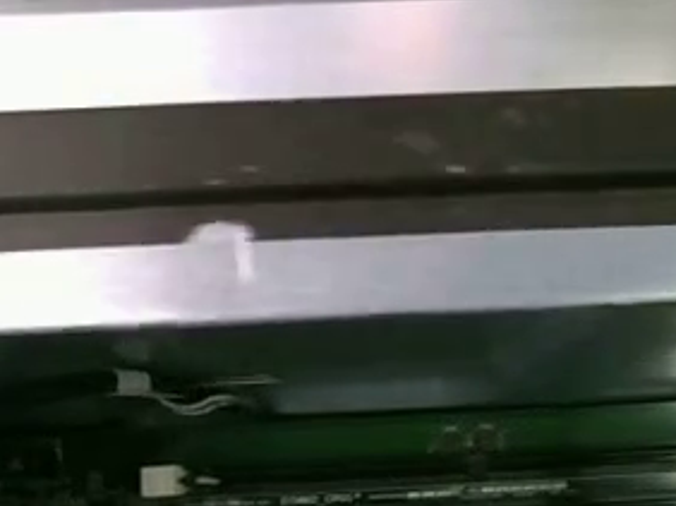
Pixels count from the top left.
Give me the direct distance from the surface at (41, 413) to the surface at (439, 480). Answer in millimetres. Format: JSON
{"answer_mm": 90}

How much distance separates the camera from the surface at (336, 442) (millimetres)? Format: JSON
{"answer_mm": 219}

distance camera the surface at (665, 404)
Answer in millimetres. Format: JSON
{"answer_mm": 217}

Estimate depth: the surface at (439, 480). Answer in millimetres. Format: JSON
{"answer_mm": 216}

I'd like the distance from the camera to the surface at (600, 495). Answer in millimetres. Format: JSON
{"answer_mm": 214}

